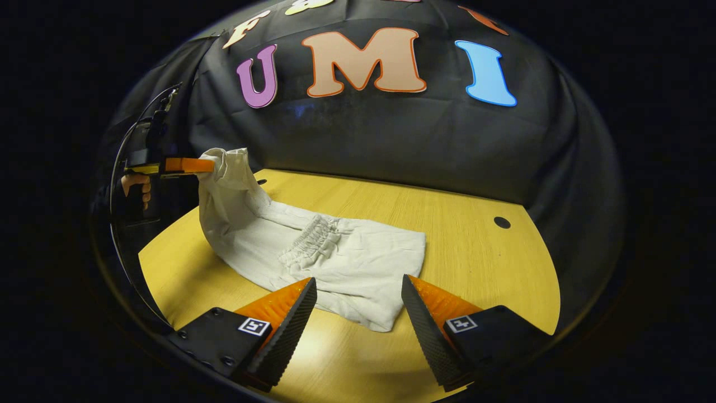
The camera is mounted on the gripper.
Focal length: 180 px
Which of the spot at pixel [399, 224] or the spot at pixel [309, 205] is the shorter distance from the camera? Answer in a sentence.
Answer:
The spot at pixel [399, 224] is closer to the camera.
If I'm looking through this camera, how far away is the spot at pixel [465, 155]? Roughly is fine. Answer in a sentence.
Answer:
It's about 44 cm away.
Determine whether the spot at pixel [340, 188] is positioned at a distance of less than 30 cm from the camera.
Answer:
no
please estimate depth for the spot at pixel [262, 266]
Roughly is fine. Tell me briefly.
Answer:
29 cm or so.
